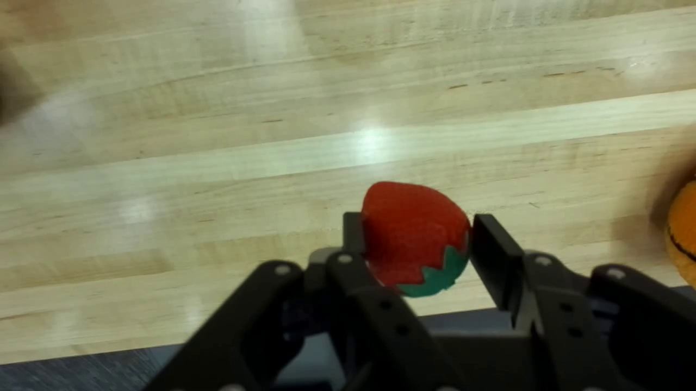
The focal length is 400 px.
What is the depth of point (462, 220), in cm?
15.6
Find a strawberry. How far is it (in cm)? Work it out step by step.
Location: (404, 239)
Edge pixels: (408, 296), (419, 185)
Size in pixels = √((419 − 408)² + (296 − 185)²) = 112 px
Physical size ≈ 4.4 cm
Depth = focal length × physical size / size in pixels = 400 × 4.4 / 112 = 15.7 cm
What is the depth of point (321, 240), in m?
0.319
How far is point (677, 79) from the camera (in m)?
0.257
